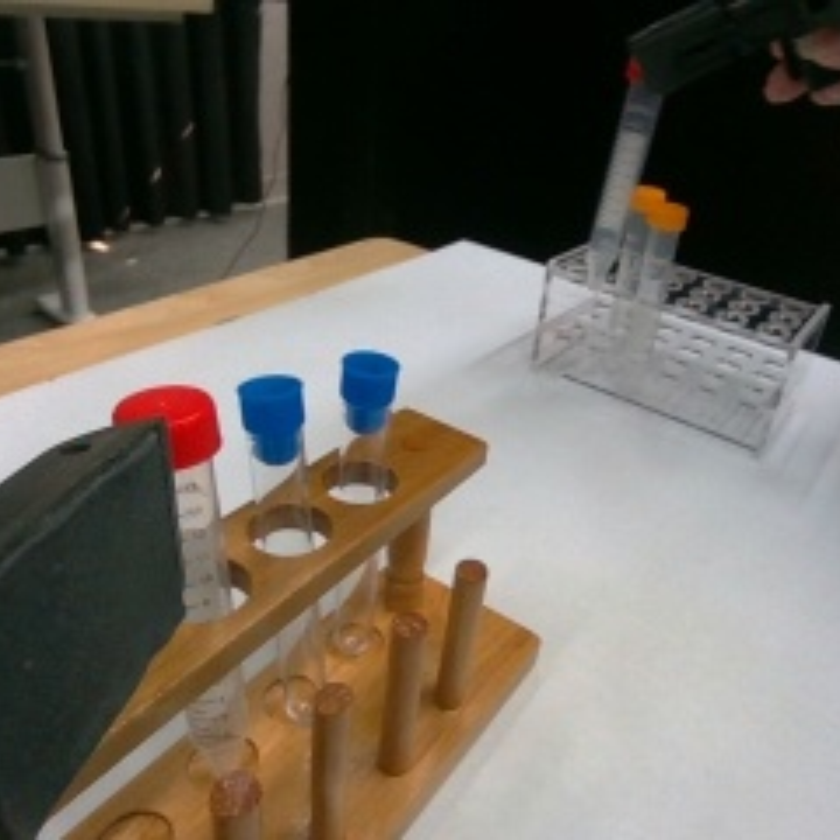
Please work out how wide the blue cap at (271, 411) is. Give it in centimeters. 1.4 cm
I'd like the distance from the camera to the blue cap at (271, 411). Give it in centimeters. 18.7 cm
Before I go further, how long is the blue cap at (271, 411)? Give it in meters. 0.022 m
